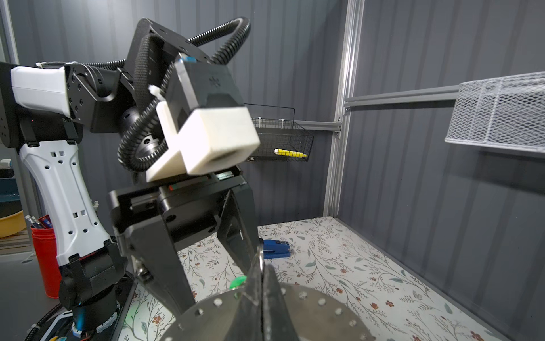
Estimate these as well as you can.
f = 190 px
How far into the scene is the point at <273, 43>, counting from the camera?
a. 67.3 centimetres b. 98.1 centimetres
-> a. 67.3 centimetres
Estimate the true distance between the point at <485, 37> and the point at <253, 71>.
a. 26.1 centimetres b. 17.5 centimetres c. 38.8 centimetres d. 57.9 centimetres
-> d. 57.9 centimetres
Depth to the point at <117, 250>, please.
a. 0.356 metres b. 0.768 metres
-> a. 0.356 metres
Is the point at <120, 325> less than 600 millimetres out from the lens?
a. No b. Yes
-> b. Yes
